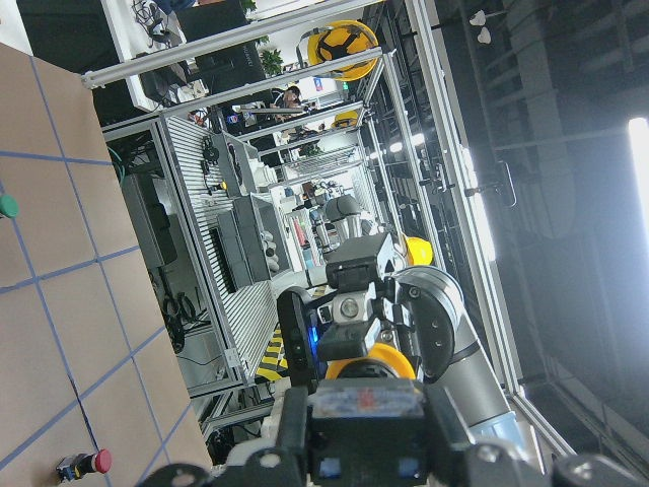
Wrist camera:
Depth to the spot at column 327, row 404, please. Give it in centimetres. Digits only. -> 14.8
Estimate the camera's range to the spot at column 460, row 453. Give it in centimetres. Digits only. -> 11.6
Length of the straight line joining the spot at column 71, row 471 and the spot at column 129, row 340, in centimetres? Digits only. -> 34.8
Depth to the spot at column 298, row 406, please. Give it in centimetres. Digits only. -> 14.6
Is distance camera to the spot at column 129, row 340 smaller than 50 cm? Write 1 for yes and 0 for no. -> 0
I want the one farther from the camera, the spot at column 71, row 471 or the spot at column 408, row 444. -> spot at column 71, row 471
What's the range from the camera to the spot at column 151, row 397, in centimetres? Digits only. -> 105.6
